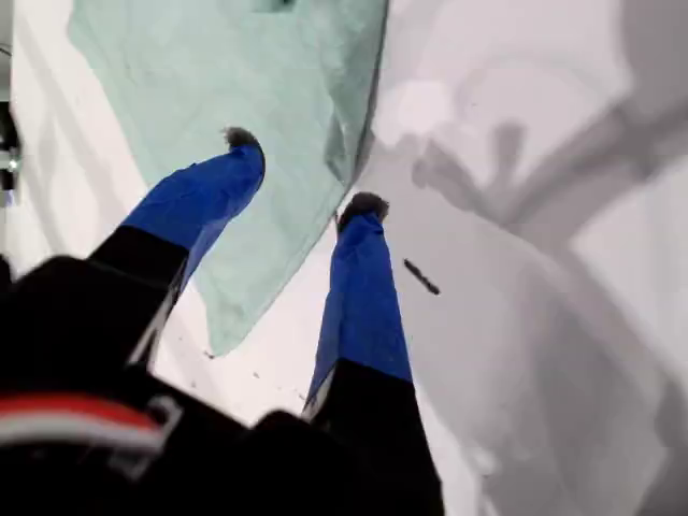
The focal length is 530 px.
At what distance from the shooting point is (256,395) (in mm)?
298

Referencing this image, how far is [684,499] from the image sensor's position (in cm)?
13.5

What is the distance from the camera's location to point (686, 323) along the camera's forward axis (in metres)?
0.128

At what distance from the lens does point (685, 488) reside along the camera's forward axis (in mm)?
134

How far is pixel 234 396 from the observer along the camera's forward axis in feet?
1.039

